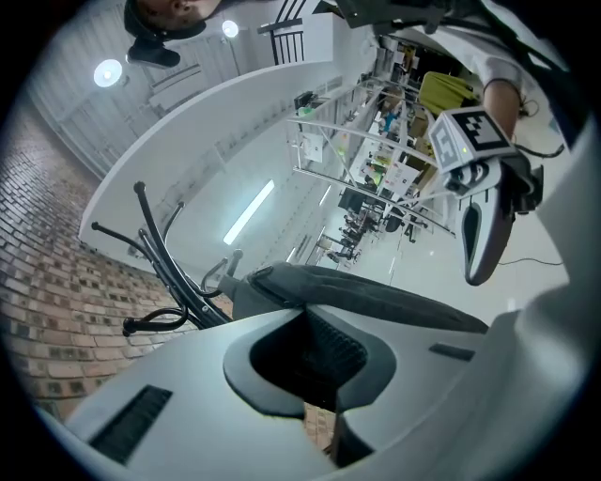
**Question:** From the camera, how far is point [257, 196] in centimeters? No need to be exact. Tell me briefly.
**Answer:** The camera is 185 cm from point [257, 196].

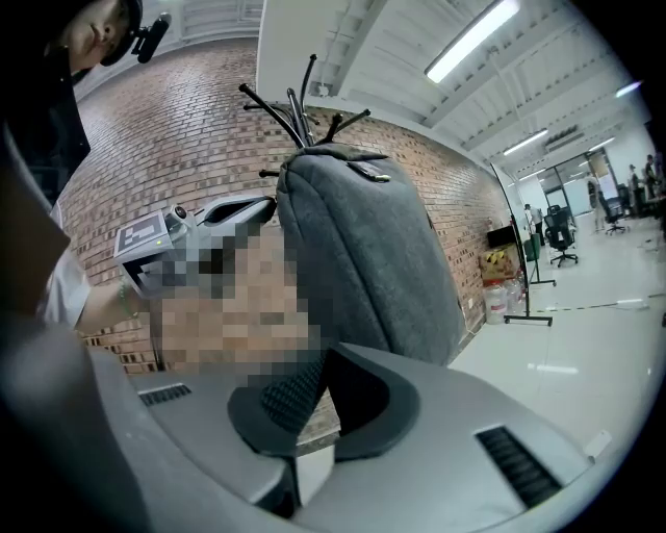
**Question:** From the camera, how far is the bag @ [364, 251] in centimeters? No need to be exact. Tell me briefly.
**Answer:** The camera is 15 cm from the bag @ [364, 251].

